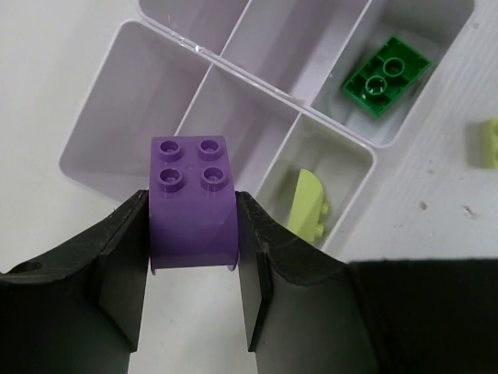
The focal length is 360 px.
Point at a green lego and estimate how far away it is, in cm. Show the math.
Location: (392, 70)
Edge pixels: (369, 59), (403, 93)
Span in pixels = sqrt((403 - 369)^2 + (93 - 59)^2) = 48 px
True span ≈ 3.2 cm
Distance = focal length * true span / span in pixels = 360 * 3.2 / 48 = 24.0 cm
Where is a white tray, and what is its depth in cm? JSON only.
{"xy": [243, 42], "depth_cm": 20.1}
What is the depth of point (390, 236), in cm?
26.0
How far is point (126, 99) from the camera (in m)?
0.22
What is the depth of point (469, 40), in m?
0.25
